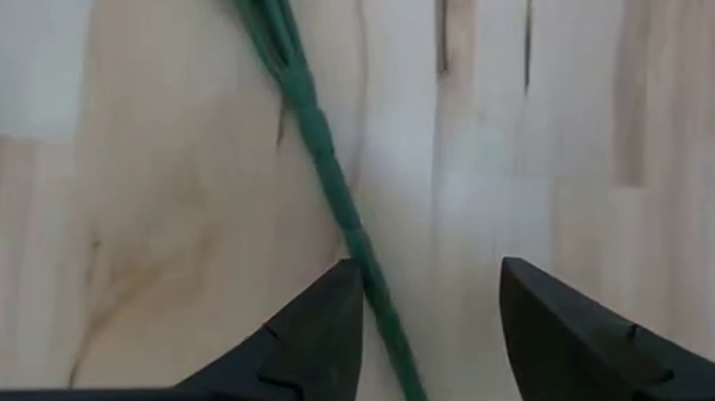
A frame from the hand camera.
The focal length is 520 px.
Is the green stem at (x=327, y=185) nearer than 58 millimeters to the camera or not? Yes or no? no
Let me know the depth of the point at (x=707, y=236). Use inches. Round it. 5 inches
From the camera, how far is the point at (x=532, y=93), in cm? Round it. 13 centimeters
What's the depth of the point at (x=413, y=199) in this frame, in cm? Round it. 12 centimeters
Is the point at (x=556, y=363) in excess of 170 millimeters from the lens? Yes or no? no
